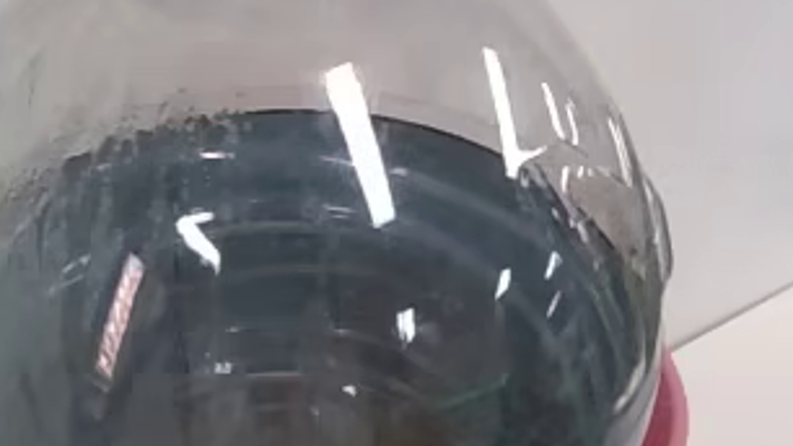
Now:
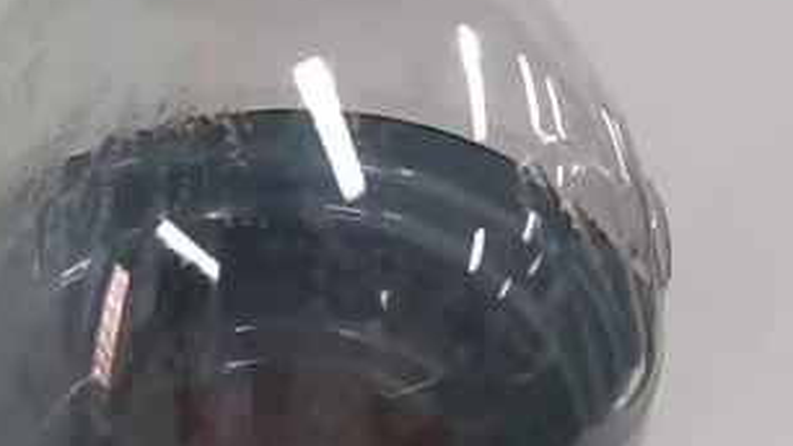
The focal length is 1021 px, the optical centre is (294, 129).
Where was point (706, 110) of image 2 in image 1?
out of view
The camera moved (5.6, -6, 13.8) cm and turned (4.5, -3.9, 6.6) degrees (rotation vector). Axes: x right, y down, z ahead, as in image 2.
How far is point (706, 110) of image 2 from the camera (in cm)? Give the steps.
Match in image 1: out of view, so can't triangulate
Depth ≈ 31.2 cm
